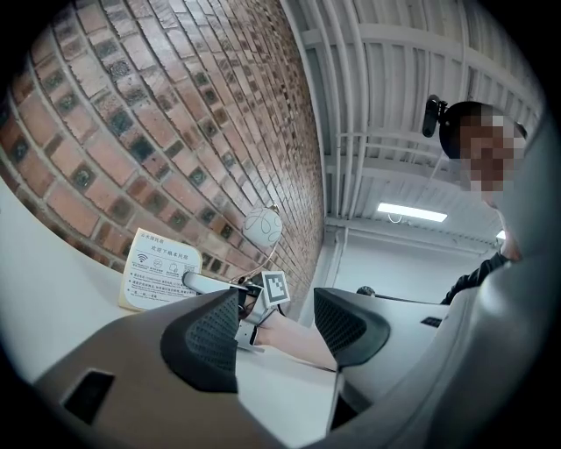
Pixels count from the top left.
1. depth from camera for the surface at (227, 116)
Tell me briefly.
It's about 0.344 m away.
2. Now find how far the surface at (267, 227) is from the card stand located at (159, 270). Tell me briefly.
My estimate is 0.288 m.
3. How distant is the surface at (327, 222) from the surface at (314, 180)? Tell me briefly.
Roughly 1.521 m in a straight line.
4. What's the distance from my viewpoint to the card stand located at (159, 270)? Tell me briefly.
I'd estimate 0.157 m.
